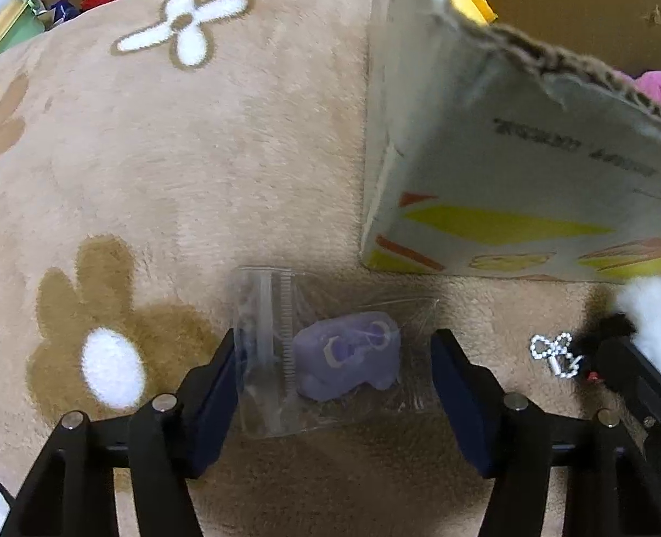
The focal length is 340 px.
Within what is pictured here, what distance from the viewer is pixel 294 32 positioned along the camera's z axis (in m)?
0.178

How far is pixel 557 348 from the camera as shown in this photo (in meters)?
0.135

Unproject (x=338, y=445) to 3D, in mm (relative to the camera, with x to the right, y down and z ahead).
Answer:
(3, 71, 124)

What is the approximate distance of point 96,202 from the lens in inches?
6.05

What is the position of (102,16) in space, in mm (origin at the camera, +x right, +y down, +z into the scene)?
(-213, -225, 190)

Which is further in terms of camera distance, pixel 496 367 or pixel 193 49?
pixel 193 49

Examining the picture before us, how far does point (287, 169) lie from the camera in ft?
0.517

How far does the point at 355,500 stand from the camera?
11.8cm

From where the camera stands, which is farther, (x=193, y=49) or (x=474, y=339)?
(x=193, y=49)

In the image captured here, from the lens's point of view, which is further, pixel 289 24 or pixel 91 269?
pixel 289 24

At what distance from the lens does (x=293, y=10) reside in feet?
0.599

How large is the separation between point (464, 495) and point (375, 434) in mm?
56

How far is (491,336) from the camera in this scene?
14.1 cm

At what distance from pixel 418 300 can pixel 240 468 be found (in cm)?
10.3

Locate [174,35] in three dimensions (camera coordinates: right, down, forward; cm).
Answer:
(-11.2, -16.1, 17.9)

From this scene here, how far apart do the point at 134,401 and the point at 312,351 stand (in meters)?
0.087

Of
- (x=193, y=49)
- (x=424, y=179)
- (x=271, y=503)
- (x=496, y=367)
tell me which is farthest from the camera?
(x=193, y=49)

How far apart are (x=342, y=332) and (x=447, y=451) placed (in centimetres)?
7.1

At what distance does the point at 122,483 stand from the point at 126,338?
7.8 centimetres

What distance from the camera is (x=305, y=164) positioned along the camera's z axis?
0.519ft

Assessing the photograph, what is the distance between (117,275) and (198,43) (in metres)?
0.158

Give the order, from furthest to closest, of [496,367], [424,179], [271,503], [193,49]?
[193,49] → [496,367] → [271,503] → [424,179]

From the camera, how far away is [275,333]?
4.98 inches
